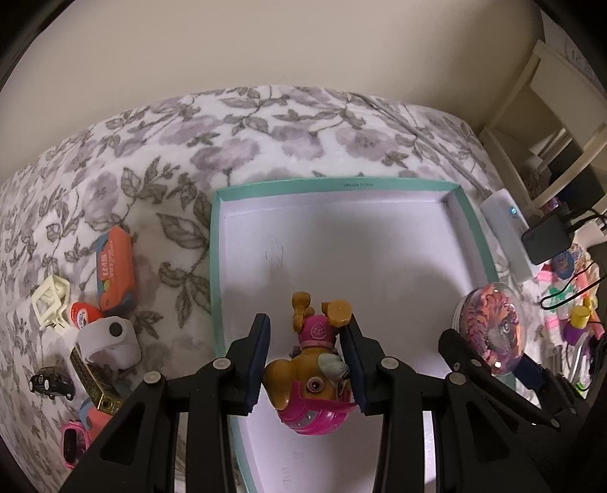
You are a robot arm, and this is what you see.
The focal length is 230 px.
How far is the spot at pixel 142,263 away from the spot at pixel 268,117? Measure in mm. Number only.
205
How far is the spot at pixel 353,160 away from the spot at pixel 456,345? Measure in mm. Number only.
191
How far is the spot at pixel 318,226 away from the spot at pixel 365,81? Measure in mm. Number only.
281
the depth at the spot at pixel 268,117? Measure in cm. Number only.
23
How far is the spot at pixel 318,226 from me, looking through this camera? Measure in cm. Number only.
18
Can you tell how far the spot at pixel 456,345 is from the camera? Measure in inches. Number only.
4
